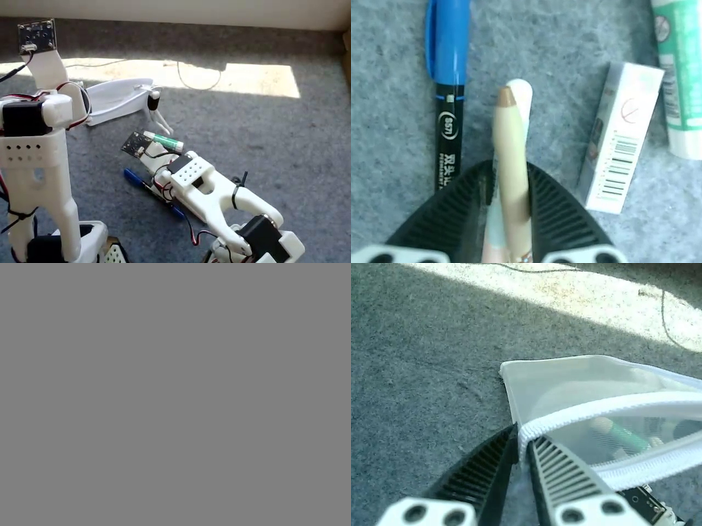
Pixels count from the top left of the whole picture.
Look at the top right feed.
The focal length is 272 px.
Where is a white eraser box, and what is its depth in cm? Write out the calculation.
Position in the image: (621, 136)
Opposite edges: (597, 210), (638, 64)
Apparent size = sqrt((638 - 597)^2 + (210 - 64)^2) = 152 px
Physical size: about 5.9 cm
Distance from the camera = focal length * physical size / apparent size = 272 * 5.9 / 152 = 10.6 cm
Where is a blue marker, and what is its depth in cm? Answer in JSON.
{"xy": [448, 39], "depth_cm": 9.7}
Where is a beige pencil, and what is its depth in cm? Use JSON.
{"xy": [511, 136], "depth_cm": 9.5}
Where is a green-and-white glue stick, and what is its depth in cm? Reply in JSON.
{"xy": [681, 63], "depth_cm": 9.8}
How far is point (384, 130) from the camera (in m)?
0.116
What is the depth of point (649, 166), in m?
0.123
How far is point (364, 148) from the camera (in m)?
0.117
